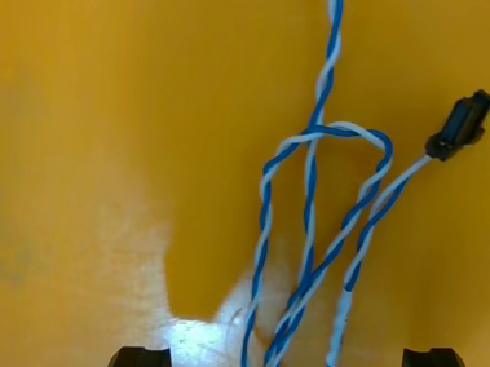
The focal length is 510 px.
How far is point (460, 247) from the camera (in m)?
0.104
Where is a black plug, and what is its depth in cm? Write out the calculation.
Position in the image: (467, 120)
Edge pixels: (438, 159), (487, 95)
Span in pixels = √((487 − 438)² + (159 − 95)²) = 81 px
True span ≈ 1.4 cm
Depth = focal length × true span ÷ span in pixels = 510 × 1.4 ÷ 81 = 8.8 cm
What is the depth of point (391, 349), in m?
0.113
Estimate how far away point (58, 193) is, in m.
0.108
